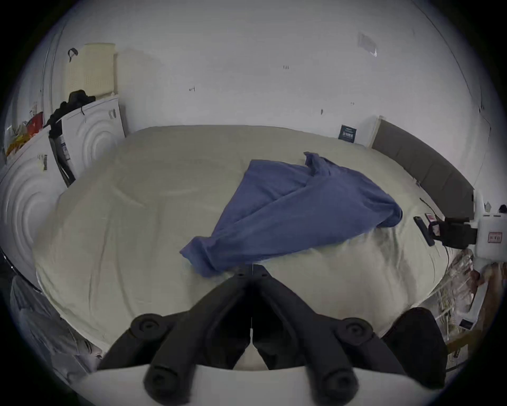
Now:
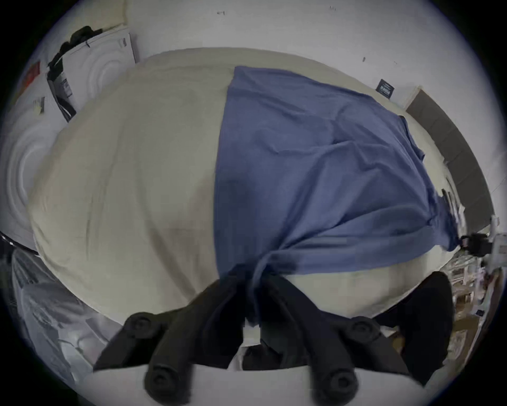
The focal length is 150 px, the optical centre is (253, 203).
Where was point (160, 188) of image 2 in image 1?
[131, 275]
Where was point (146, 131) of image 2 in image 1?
[123, 230]
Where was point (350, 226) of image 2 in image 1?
hidden
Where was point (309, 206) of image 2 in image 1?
hidden
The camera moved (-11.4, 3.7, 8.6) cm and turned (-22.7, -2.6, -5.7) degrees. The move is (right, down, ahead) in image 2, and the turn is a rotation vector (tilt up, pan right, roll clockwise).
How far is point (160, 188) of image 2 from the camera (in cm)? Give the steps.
In image 1: (131, 275)
Lens distortion: too large to triangulate
Depth by eye: about 13.5 cm
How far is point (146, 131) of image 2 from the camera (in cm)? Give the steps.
In image 1: (123, 230)
Lens distortion: too large to triangulate
Depth by eye: about 16.6 cm
